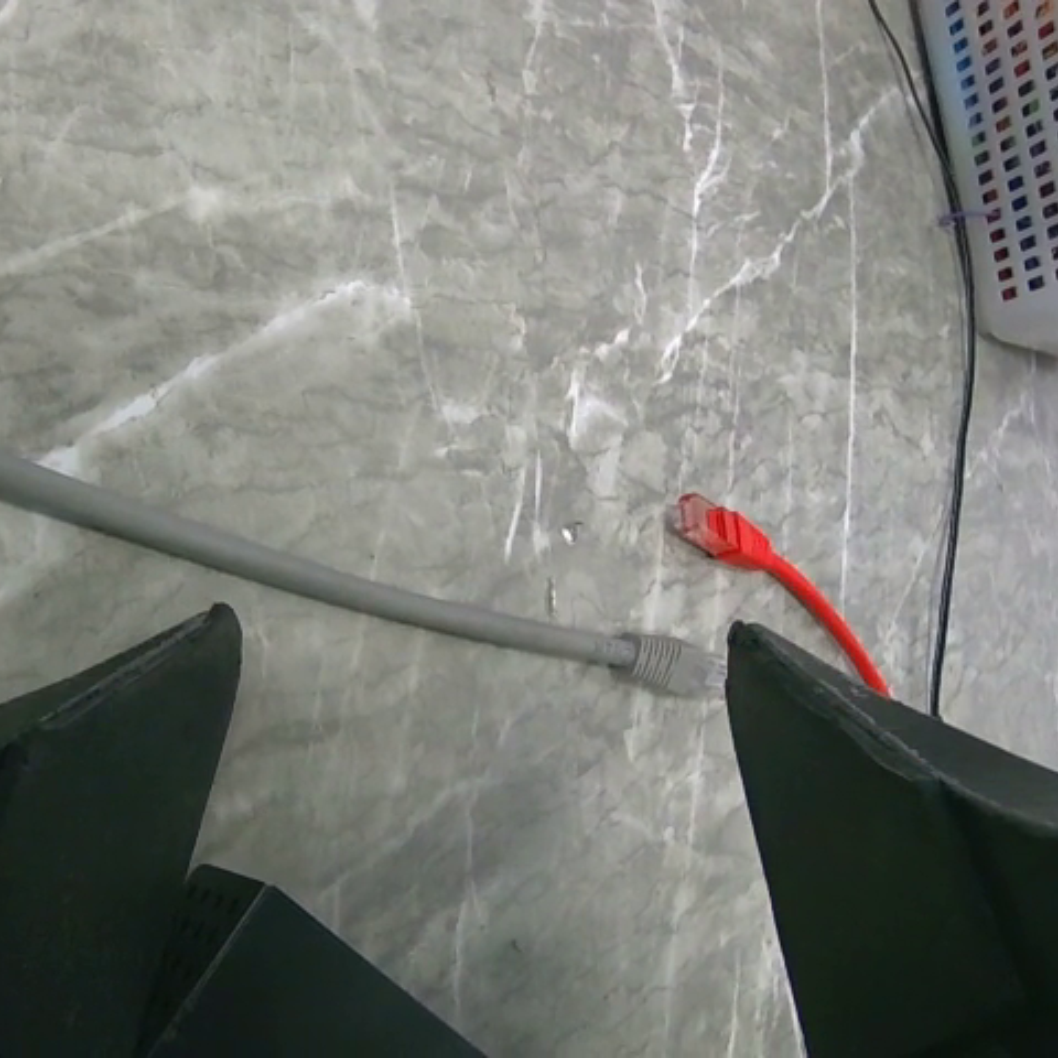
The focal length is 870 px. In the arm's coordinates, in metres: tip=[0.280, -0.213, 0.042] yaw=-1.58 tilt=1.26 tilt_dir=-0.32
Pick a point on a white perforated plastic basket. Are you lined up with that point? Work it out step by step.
White perforated plastic basket: pixel (1056, 89)
Spot straight below the gripper: (362, 653)
Error right in the picture ~ 0.321 m
Error up in the picture ~ 0.293 m
Picture right, in the arm's axes = (cos(yaw), sin(yaw)) = (cos(-1.58), sin(-1.58)) = (-0.009, -1.000)
Picture up, in the arm's axes = (-sin(yaw), cos(yaw)) = (1.000, -0.009)
Move = error right * picture right + error up * picture up = 0.321 * (-0.009, -1.000) + 0.293 * (1.000, -0.009) = (0.290, -0.324) m
Target = tip + move = (0.280, -0.213) + (0.290, -0.324) = (0.570, -0.537) m
Length of the move = sqrt(0.290**2 + (-0.324)**2) = 0.435 m
Lined up (within 0.02 m)? 0.435 >= 0.02, so no
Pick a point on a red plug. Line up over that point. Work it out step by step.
Red plug: pixel (708, 527)
Spot straight below the gripper: (362, 653)
Error right in the picture ~ 0.114 m
Error up in the picture ~ 0.047 m
Picture right, in the arm's axes = (cos(yaw), sin(yaw)) = (cos(-1.58), sin(-1.58)) = (-0.009, -1.000)
Picture up, in the arm's axes = (-sin(yaw), cos(yaw)) = (1.000, -0.009)
Move = error right * picture right + error up * picture up = 0.114 * (-0.009, -1.000) + 0.047 * (1.000, -0.009) = (0.046, -0.114) m
Target = tip + move = (0.280, -0.213) + (0.046, -0.114) = (0.326, -0.327) m
Length of the move = sqrt(0.046**2 + (-0.114)**2) = 0.123 m
Lined up before the move (within 0.02 m)? 0.123 >= 0.02, so no
